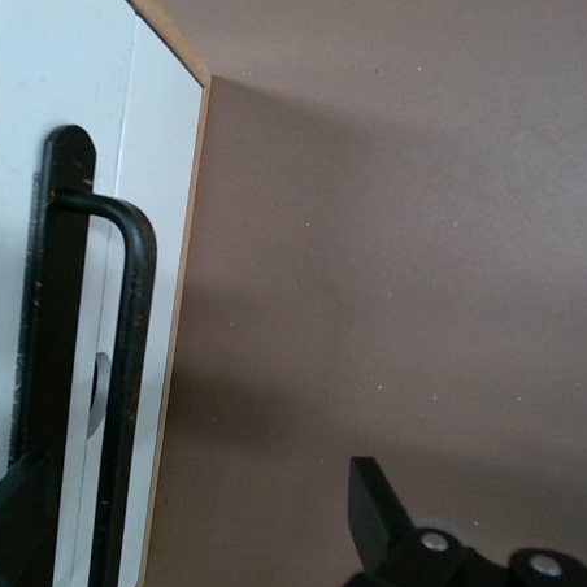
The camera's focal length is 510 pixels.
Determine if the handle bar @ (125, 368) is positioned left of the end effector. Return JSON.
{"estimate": true}
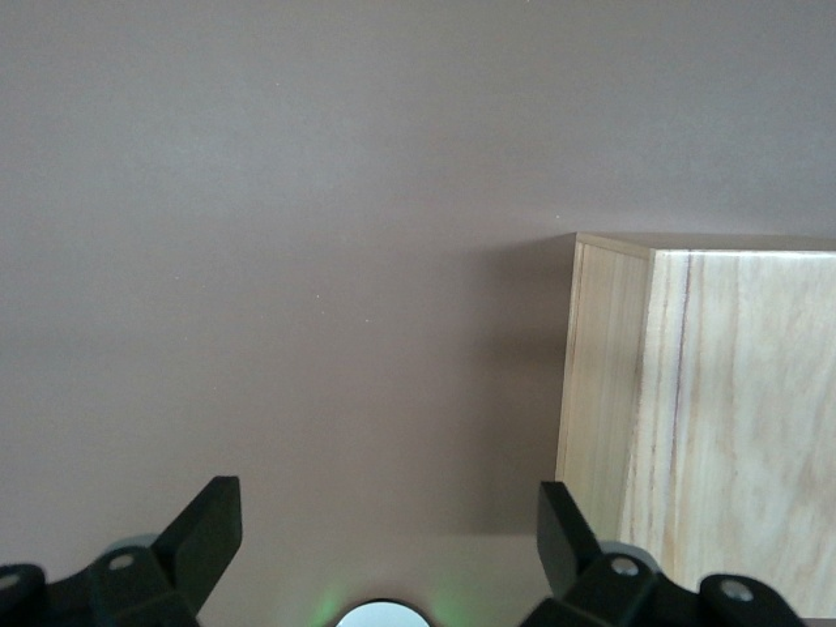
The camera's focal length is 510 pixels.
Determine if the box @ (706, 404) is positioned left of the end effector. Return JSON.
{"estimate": false}
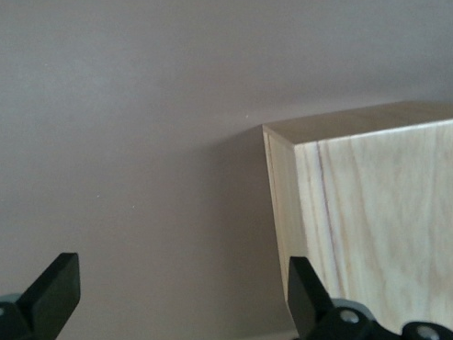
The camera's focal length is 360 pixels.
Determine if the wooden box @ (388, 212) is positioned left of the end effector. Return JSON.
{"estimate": false}
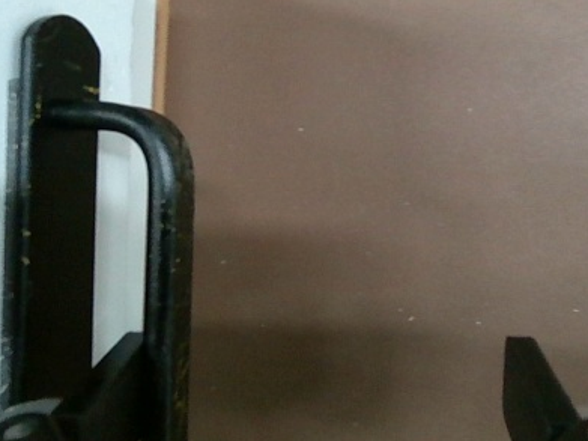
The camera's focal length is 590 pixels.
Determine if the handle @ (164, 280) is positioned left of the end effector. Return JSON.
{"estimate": true}
